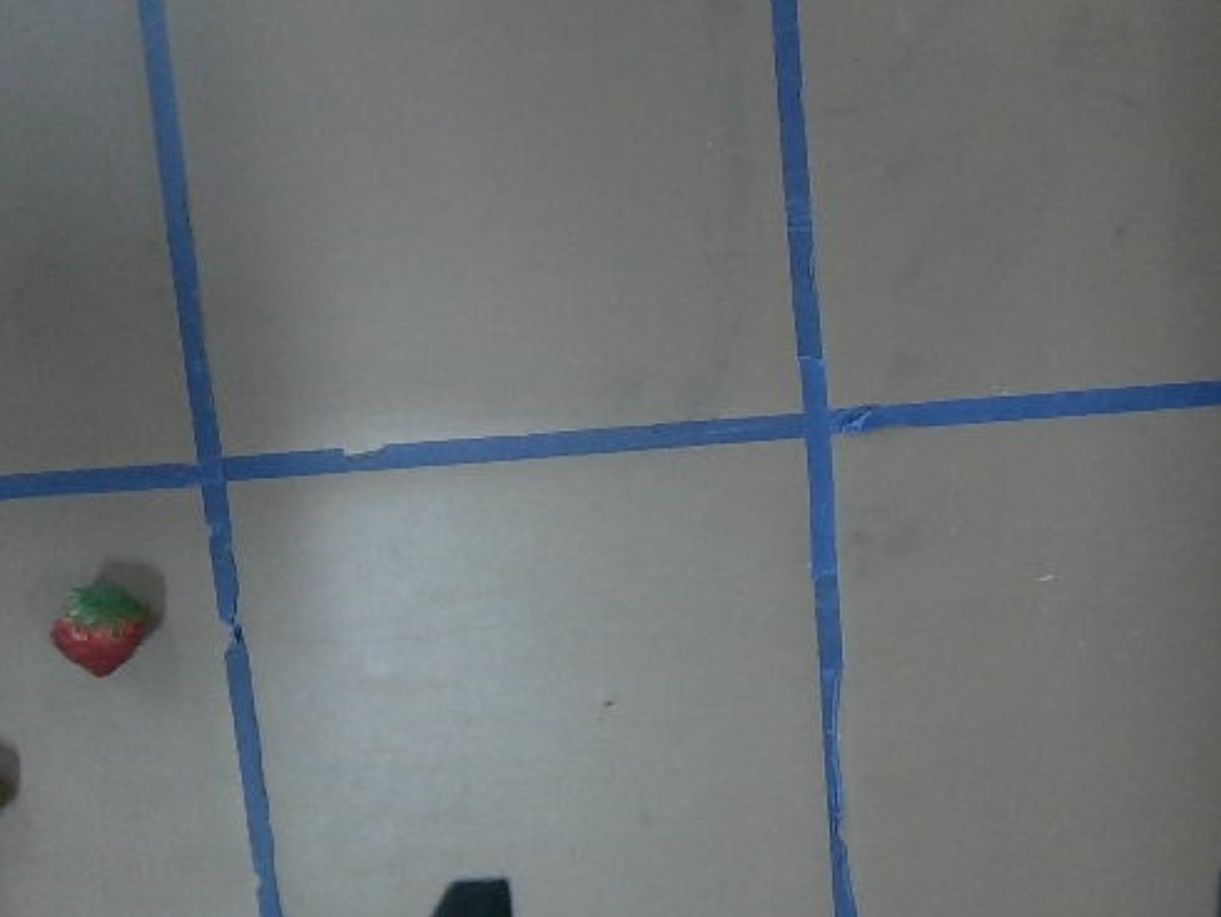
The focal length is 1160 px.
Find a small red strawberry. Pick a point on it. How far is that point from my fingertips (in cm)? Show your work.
Where the fingertips would meet: at (858, 901), depth ≈ 16.0 cm
Small red strawberry: at (100, 629), depth ≈ 44.5 cm
Ahead = object depth - fingertip depth = 44.5 - 16.0 = 28.5 cm
Right of the fingertips ≈ -27.1 cm
Down from the fingertips ≈ -0.2 cm
Distance = sqrt(ahead^2 + right^2 + down^2) = sqrt(28.5^2 + (-27.1)^2 + (-0.2)^2) = 39.3 cm
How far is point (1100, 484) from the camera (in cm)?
46.4
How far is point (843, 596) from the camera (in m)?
0.470
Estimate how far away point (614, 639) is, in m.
0.473
